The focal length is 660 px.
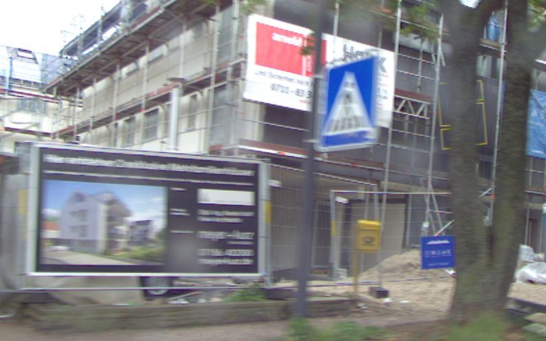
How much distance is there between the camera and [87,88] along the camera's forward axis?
31.4 metres

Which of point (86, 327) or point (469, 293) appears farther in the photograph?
point (86, 327)

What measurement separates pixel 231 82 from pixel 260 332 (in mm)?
11526

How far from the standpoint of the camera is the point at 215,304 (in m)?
8.66

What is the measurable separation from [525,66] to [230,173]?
13.6 feet

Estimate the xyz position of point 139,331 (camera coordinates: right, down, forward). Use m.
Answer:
(-1.58, 1.82, 7.58)

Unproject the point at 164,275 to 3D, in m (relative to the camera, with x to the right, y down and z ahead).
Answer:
(-1.75, 1.63, 10.43)

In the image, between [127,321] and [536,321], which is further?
[127,321]

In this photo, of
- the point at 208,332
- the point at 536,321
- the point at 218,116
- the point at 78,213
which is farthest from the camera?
the point at 218,116

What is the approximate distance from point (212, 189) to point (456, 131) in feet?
11.5

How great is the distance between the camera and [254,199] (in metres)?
9.62

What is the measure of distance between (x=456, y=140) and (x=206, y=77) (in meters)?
13.4

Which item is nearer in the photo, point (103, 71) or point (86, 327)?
point (86, 327)

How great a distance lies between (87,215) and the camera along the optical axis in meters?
8.57

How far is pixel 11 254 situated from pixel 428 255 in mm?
9027

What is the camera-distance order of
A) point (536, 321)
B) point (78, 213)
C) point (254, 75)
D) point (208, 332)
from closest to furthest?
point (536, 321) → point (208, 332) → point (78, 213) → point (254, 75)

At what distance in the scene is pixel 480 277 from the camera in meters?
7.27

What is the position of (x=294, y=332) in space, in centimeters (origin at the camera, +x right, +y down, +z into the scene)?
(18, 138, 574)

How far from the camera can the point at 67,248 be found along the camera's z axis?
331 inches

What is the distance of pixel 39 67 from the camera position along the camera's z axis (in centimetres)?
3249

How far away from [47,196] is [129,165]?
1156 millimetres

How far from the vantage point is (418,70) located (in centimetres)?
564

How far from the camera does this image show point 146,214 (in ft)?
29.2
